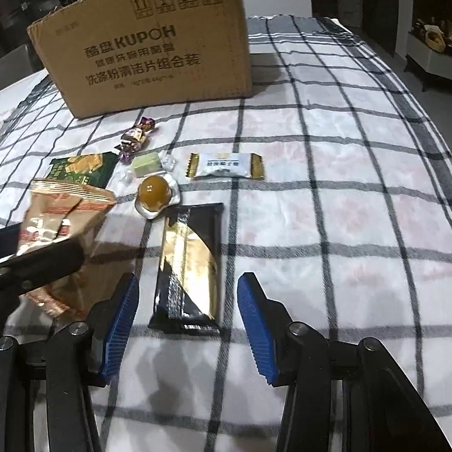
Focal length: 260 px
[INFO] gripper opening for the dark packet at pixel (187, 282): 0.035 m.
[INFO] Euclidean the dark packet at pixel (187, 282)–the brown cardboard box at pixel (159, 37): 0.218 m.
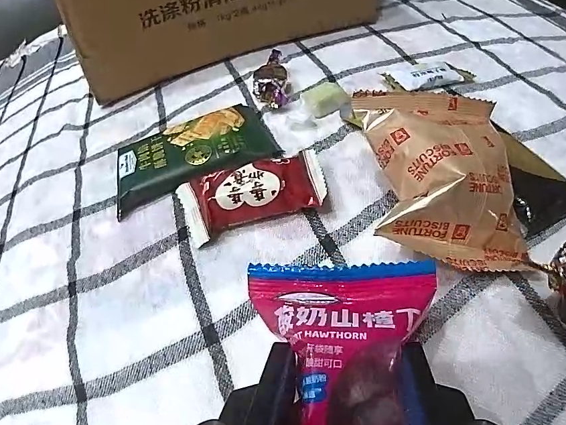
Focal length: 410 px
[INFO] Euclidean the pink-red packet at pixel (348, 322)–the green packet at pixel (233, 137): 0.133 m.
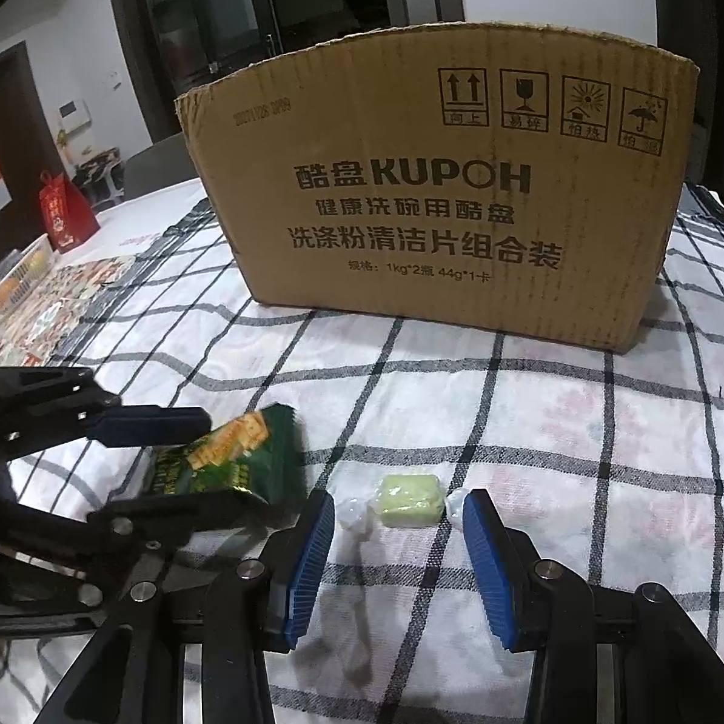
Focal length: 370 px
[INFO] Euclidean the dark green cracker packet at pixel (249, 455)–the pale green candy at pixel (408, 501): 0.065 m.
